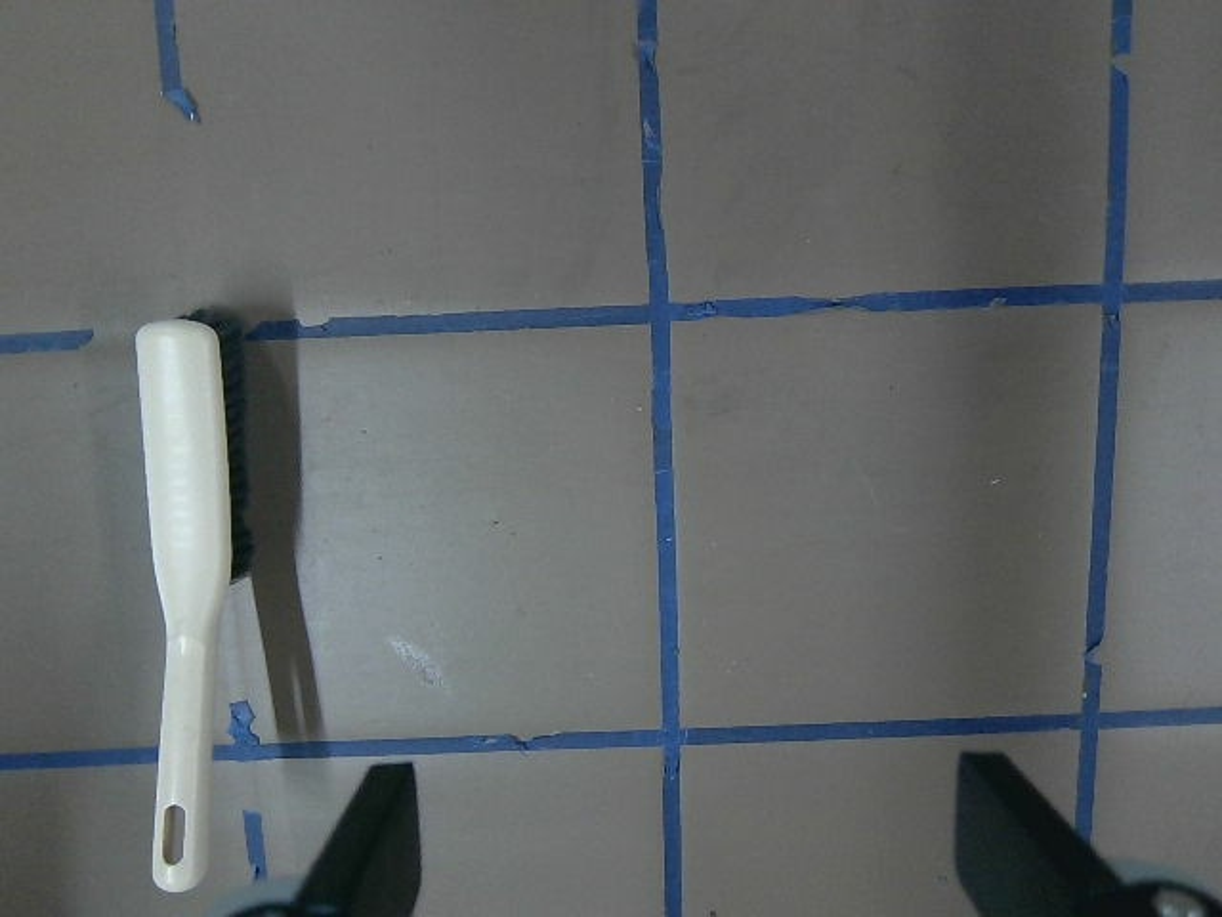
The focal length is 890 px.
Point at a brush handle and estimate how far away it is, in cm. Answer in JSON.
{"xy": [184, 753], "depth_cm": 42.7}
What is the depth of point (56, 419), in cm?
47.9
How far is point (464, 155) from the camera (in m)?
0.454
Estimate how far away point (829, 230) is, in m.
0.459
